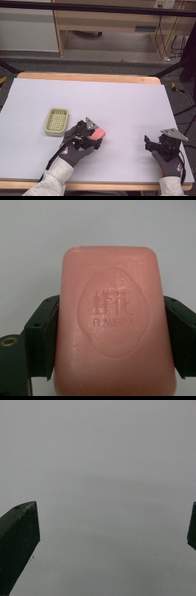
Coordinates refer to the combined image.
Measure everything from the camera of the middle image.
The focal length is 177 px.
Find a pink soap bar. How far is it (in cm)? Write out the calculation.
Location: (114, 322)
Endpoints: (59, 321), (166, 321)
Size in the image = 166 - 59 = 107 px
True size ≈ 4.9 cm
Distance from the camera = focal length · true size / size in the image = 177 · 4.9 / 107 = 8.1 cm
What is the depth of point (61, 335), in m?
0.079
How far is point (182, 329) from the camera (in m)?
0.073
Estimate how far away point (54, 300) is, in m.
0.091
